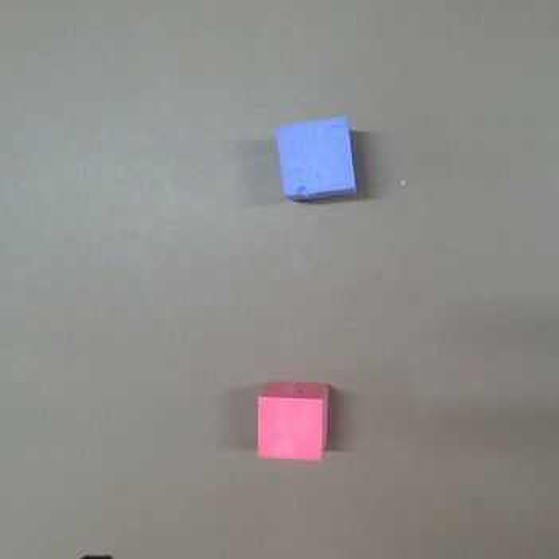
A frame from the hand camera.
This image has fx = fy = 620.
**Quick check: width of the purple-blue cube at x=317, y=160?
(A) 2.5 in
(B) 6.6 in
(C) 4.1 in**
A

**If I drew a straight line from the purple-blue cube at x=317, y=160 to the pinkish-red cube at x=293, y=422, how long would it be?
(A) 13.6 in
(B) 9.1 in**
B

